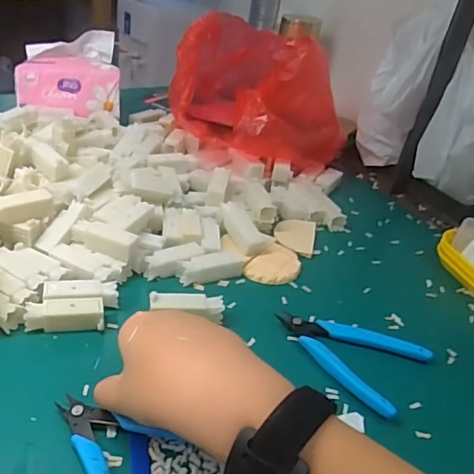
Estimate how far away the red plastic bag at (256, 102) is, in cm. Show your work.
Edge pixels: (169, 91), (344, 138)
True span ≈ 23.8 cm
Span in pixels = sqrt((344 - 169)^2 + (138 - 91)^2) = 181 px
Focal length ≈ 520 px
Depth = focal length * true span / span in pixels = 520 * 23.8 / 181 = 68.4 cm
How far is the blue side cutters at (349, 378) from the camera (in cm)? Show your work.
Edge pixels: (276, 315), (432, 359)
True span ≈ 13.2 cm
Span in pixels = sqrt((432 - 276)^2 + (359 - 315)^2) = 162 px
Depth = focal length * true span / span in pixels = 520 * 13.2 / 162 = 42.4 cm
